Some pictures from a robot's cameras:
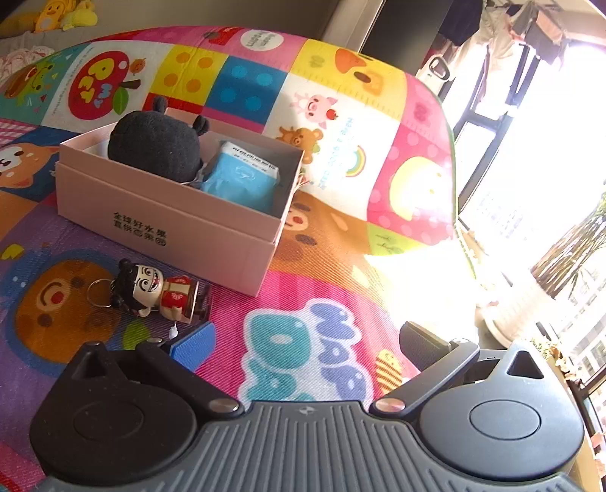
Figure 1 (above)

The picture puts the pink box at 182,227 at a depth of 0.18 m.
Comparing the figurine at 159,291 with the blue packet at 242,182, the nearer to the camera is the figurine.
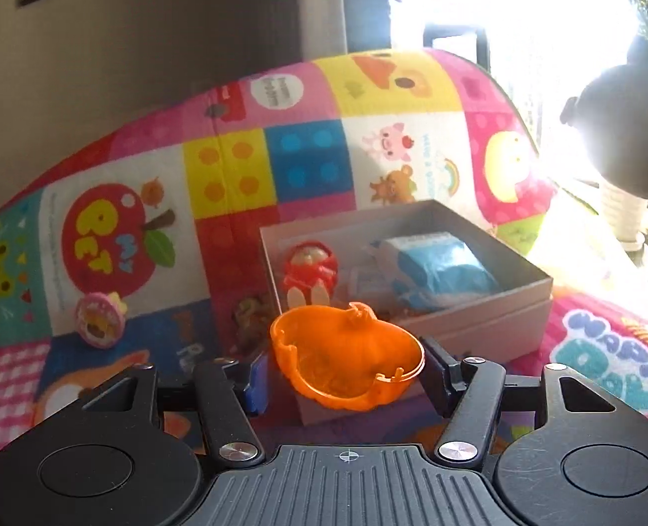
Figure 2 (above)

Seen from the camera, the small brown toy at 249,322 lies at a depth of 0.30 m.
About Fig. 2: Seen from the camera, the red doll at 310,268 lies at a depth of 0.33 m.
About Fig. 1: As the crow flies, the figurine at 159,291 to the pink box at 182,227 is 0.05 m.
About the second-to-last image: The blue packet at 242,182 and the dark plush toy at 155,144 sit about 0.08 m from each other.
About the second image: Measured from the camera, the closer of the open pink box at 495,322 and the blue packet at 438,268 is the open pink box.
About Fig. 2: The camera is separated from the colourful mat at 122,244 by 0.38 m.
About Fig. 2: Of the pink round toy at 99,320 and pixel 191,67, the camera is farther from pixel 191,67.
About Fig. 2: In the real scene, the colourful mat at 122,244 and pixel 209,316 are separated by 0.14 m, point to point.
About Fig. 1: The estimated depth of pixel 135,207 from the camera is 0.17 m.
